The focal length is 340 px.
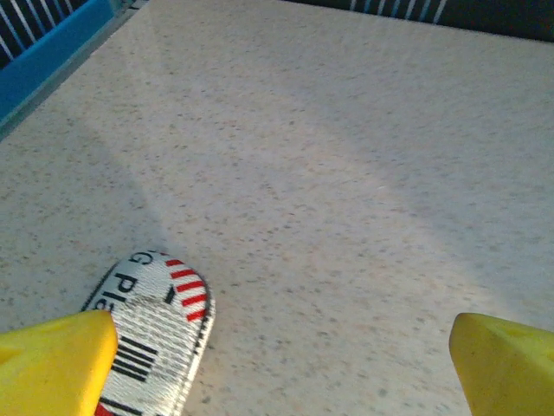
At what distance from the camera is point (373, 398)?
174 millimetres

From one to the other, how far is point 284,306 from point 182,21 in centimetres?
36.5

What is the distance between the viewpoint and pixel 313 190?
25.6cm

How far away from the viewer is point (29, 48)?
35.8 cm

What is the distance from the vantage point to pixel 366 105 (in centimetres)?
32.3

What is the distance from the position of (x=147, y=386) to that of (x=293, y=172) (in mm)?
173

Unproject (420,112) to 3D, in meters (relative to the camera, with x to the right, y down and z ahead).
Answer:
(0.137, -0.091, 0.321)

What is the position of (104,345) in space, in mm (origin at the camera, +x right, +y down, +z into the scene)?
(-46, 37, 89)

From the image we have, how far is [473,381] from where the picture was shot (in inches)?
3.26

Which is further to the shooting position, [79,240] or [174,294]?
[79,240]

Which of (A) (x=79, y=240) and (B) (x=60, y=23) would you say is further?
(B) (x=60, y=23)

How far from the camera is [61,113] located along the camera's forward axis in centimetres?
29.0

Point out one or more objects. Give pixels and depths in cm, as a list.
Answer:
- striped barcode label (160,333): 15.9 cm

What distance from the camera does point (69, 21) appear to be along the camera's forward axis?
15.71 inches

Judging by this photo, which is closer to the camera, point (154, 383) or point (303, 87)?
point (154, 383)

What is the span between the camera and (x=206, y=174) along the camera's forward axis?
258mm

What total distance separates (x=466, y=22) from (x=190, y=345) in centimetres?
50.1

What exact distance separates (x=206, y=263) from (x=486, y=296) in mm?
179
